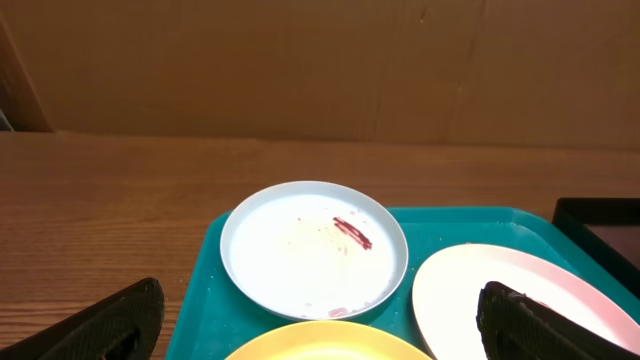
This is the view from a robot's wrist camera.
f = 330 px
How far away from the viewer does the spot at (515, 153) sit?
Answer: From the viewpoint of this photo, the spot at (515, 153) is 624 mm away.
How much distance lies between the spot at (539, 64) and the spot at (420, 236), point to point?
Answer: The 3D distance between the spot at (539, 64) and the spot at (420, 236) comes to 427 mm.
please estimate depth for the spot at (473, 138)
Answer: Looking through the camera, the spot at (473, 138) is about 644 mm away.
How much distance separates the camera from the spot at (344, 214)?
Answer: Measured from the camera, the spot at (344, 214) is 377 mm away.
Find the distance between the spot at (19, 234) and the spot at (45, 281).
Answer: Taking depth into account, the spot at (19, 234) and the spot at (45, 281) are 94 mm apart.
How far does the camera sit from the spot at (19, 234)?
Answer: The distance from the camera to the spot at (19, 234) comes out to 343 mm.
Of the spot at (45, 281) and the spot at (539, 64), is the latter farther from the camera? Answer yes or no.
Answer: Yes
